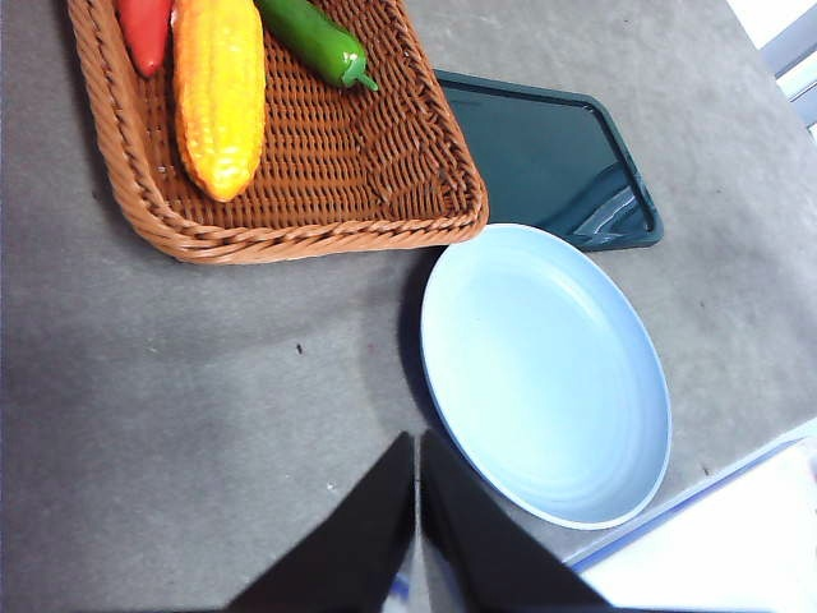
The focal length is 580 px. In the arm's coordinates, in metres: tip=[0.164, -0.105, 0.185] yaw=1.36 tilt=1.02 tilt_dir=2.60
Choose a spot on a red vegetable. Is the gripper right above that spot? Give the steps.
Red vegetable: pixel (146, 28)
Going straight down, the gripper lands at: (234, 570)
Gap right in the image ≈ -0.099 m
Gap up in the image ≈ 0.248 m
Image right, in the arm's axes = (cos(yaw), sin(yaw)) = (cos(1.36), sin(1.36)) = (0.209, 0.978)
Image up, in the arm's axes = (-sin(yaw), cos(yaw)) = (-0.978, 0.209)
Move = gap right × image right + gap up × image up = -0.099 × (0.209, 0.978) + 0.248 × (-0.978, 0.209) = (-0.263, -0.045) m
New position = tip + move = (0.164, -0.105) + (-0.263, -0.045) = (-0.099, -0.150) m
Length of the move = √((-0.263)² + (-0.045)²) = 0.267 m
Lined up (within 0.02 m)? 0.267 ≥ 0.02, so no
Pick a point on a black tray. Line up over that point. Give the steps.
Black tray: pixel (550, 160)
Going straight down, the gripper lands at: (234, 570)
Gap right in the image ≈ 0.213 m
Gap up in the image ≈ 0.340 m
Image right, in the arm's axes = (cos(yaw), sin(yaw)) = (cos(1.36), sin(1.36)) = (0.209, 0.978)
Image up, in the arm's axes = (-sin(yaw), cos(yaw)) = (-0.978, 0.209)
Move = gap right × image right + gap up × image up = 0.213 × (0.209, 0.978) + 0.340 × (-0.978, 0.209) = (-0.288, 0.279) m
New position = tip + move = (0.164, -0.105) + (-0.288, 0.279) = (-0.124, 0.174) m
Length of the move = √((-0.288)² + 0.279²) = 0.401 m
Lined up already (within 0.02 m)? 0.401 ≥ 0.02, so no
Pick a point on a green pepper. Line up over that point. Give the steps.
Green pepper: pixel (315, 40)
Going straight down, the gripper lands at: (234, 570)
Gap right in the image ≈ -0.012 m, after correcting for the viewing angle (in raw pixels, the point is right of the landing spot)
Gap up in the image ≈ 0.294 m
Image right, in the arm's axes = (cos(yaw), sin(yaw)) = (cos(1.36), sin(1.36)) = (0.209, 0.978)
Image up, in the arm's axes = (-sin(yaw), cos(yaw)) = (-0.978, 0.209)
Move = gap right × image right + gap up × image up = -0.012 × (0.209, 0.978) + 0.294 × (-0.978, 0.209) = (-0.290, 0.050) m
New position = tip + move = (0.164, -0.105) + (-0.290, 0.050) = (-0.126, -0.055) m
Length of the move = √((-0.290)² + 0.050²) = 0.294 m
Lined up already (within 0.02 m)? 0.294 ≥ 0.02, so no
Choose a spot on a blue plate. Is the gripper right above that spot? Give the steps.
Blue plate: pixel (550, 370)
Going straight down, the gripper lands at: (234, 570)
Gap right in the image ≈ 0.192 m
Gap up in the image ≈ 0.137 m
Image right, in the arm's axes = (cos(yaw), sin(yaw)) = (cos(1.36), sin(1.36)) = (0.209, 0.978)
Image up, in the arm's axes = (-sin(yaw), cos(yaw)) = (-0.978, 0.209)
Move = gap right × image right + gap up × image up = 0.192 × (0.209, 0.978) + 0.137 × (-0.978, 0.209) = (-0.094, 0.216) m
New position = tip + move = (0.164, -0.105) + (-0.094, 0.216) = (0.070, 0.111) m
Length of the move = √((-0.094)² + 0.216²) = 0.236 m
Lined up (within 0.02 m)? 0.236 ≥ 0.02, so no
